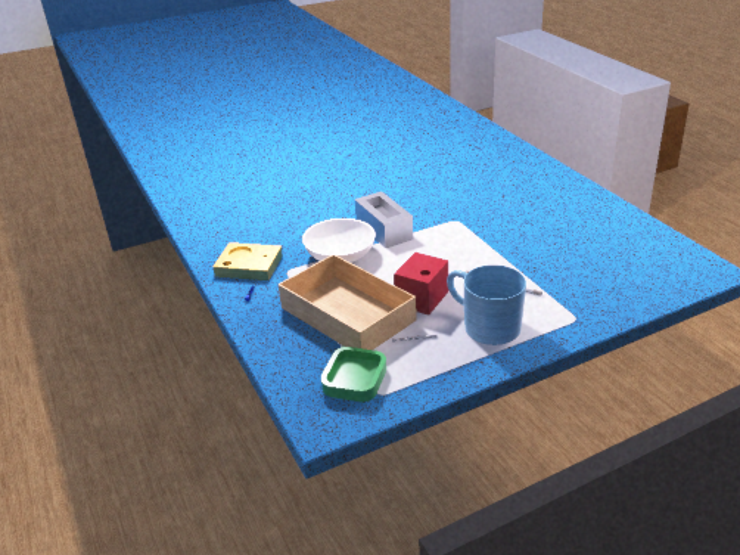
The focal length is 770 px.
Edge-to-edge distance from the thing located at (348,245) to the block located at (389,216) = 0.5 in
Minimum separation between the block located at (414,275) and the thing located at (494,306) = 0.5 in
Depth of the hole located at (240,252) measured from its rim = 0.2 in
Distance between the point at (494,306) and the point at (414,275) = 5.6 in
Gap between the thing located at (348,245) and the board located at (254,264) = 1.6 in
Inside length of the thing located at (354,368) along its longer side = 2.7 in
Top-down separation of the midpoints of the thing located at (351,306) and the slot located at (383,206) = 9.5 in
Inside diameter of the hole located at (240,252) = 1.4 in
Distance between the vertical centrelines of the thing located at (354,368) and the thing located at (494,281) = 8.5 in
